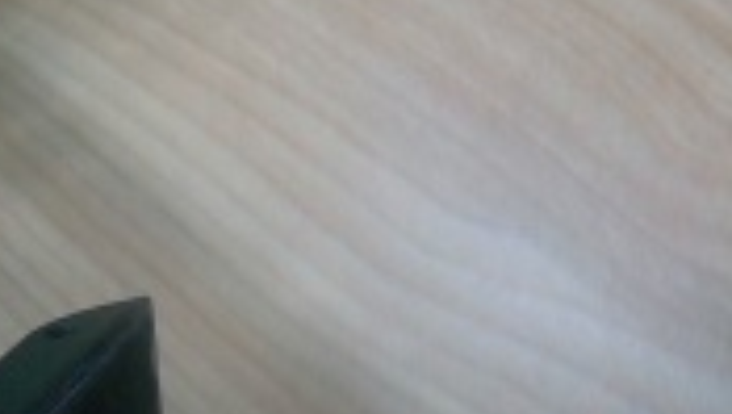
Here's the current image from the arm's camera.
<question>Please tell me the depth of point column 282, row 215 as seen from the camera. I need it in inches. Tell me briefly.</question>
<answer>It's roughly 7.5 inches from the lens.</answer>
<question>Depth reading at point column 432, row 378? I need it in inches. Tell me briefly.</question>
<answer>About 6.4 inches from the camera.</answer>
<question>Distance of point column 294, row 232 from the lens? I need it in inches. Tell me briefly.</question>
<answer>That's 7.4 inches.</answer>
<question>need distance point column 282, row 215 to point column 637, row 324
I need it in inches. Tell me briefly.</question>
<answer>Estimated: 2.9 inches.</answer>
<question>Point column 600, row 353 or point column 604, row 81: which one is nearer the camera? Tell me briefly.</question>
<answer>Point column 600, row 353, I think.</answer>
